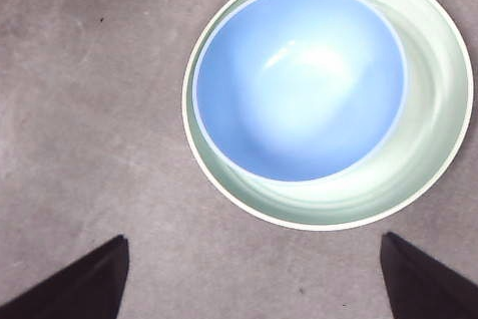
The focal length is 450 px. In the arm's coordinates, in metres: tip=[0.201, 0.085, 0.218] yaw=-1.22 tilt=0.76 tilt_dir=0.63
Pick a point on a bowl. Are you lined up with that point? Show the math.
Bowl: at (299, 80)
Where the gripper would land if it went straight down: (330, 285)
Gap right in the image ≈ -0.015 m
Gap up in the image ≈ 0.150 m
Image right, in the arm's axes = (cos(yaw), sin(yaw)) = (cos(-1.22), sin(-1.22)) = (0.344, -0.939)
Image up, in the arm's axes = (-sin(yaw), cos(yaw)) = (0.939, 0.344)
Move = gap right · image right + gap up · image up = -0.015 · (0.344, -0.939) + 0.150 · (0.939, 0.344) = (0.136, 0.066) m
Goal = tip + move = (0.201, 0.085) + (0.136, 0.066) = (0.337, 0.151) m
Length of the move = √(0.136² + 0.066²) = 0.151 m
Lined up (within 0.02 m)? 0.151 ≥ 0.02, so no
